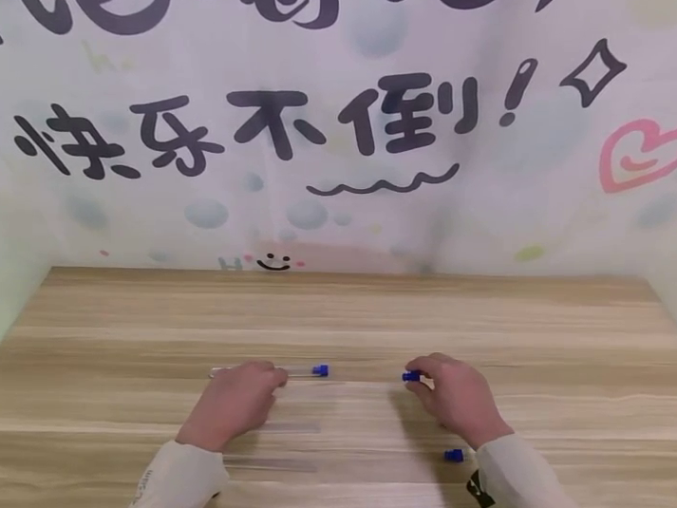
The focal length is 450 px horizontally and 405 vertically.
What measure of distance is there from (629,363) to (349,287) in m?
0.427

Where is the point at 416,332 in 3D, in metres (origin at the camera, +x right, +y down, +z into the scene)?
(0.115, 0.129, 0.665)

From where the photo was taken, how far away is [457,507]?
48.8 cm

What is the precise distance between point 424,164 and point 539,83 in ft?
0.512

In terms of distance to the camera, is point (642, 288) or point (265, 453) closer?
point (265, 453)

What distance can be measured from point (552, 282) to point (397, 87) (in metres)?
0.466

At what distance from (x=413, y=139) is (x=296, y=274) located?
324 mm

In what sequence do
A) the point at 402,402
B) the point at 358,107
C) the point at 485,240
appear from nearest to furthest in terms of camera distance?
the point at 358,107, the point at 402,402, the point at 485,240

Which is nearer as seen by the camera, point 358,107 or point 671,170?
point 358,107

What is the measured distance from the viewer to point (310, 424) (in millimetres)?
566

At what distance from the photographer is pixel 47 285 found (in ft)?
2.386

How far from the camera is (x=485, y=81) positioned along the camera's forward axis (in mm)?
500

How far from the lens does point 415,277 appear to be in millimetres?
772

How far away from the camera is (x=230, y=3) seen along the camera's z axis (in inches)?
17.33

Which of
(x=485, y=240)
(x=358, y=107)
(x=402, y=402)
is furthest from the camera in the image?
(x=485, y=240)

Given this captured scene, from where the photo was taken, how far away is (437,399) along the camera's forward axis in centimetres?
48.2

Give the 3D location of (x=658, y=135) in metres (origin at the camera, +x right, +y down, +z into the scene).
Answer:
(0.401, -0.163, 0.579)

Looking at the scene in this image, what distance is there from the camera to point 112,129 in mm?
529

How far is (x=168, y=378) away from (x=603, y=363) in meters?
0.612

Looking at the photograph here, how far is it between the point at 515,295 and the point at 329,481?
429mm

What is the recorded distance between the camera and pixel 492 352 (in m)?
0.641

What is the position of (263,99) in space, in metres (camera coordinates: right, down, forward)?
(-0.084, -0.190, 0.517)

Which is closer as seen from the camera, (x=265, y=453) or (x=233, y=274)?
(x=265, y=453)
